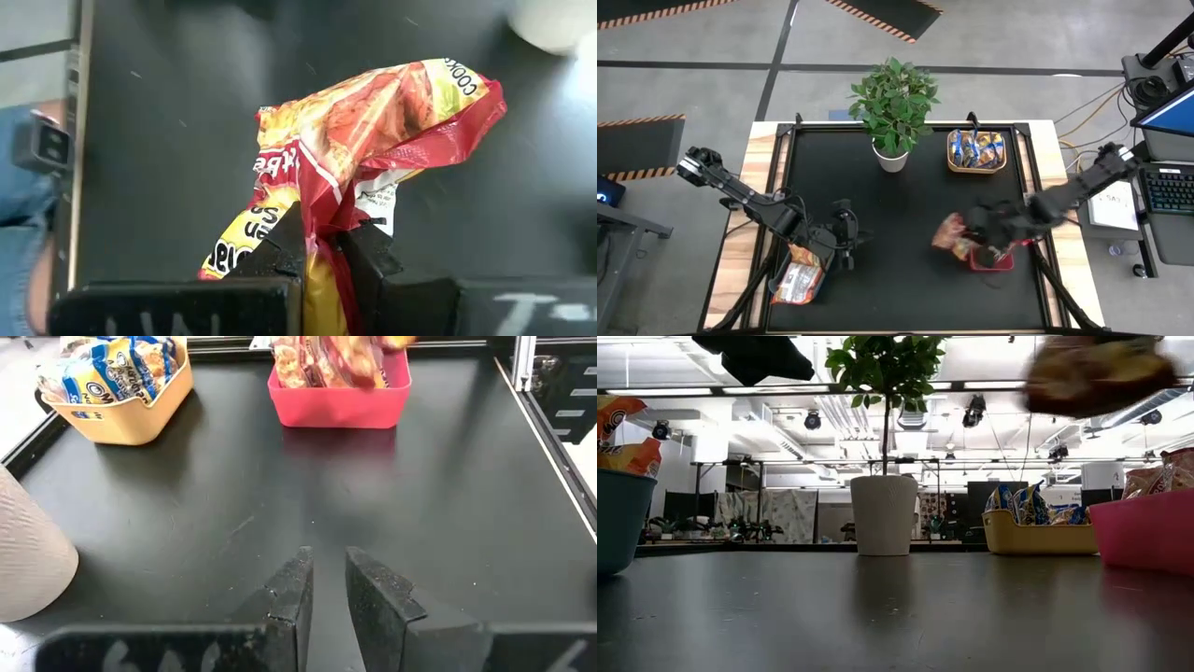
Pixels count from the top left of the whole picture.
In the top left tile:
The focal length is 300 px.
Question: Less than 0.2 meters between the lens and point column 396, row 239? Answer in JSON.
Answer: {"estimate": false}

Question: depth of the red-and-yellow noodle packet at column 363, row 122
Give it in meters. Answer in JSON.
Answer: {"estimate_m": 0.094}

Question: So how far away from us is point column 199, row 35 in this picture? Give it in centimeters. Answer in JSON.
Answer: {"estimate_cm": 38.6}

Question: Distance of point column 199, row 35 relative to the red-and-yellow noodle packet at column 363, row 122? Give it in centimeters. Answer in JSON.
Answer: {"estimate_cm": 36.0}

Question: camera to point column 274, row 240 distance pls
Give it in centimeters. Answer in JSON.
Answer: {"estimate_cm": 7.5}

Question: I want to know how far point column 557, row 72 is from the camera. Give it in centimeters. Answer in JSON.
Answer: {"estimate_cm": 32.4}

